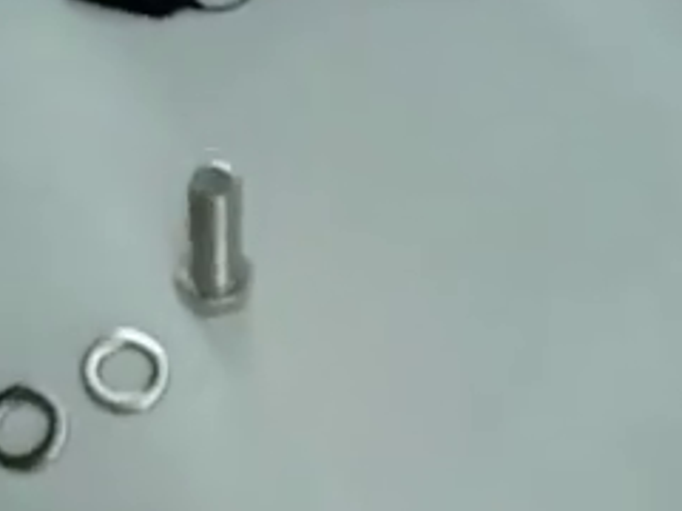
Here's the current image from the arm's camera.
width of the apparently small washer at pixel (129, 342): 34 millimeters
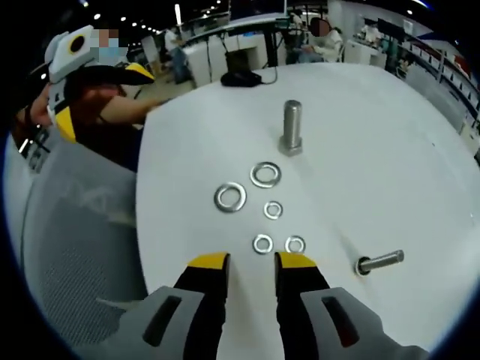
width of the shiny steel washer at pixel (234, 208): 36 millimeters
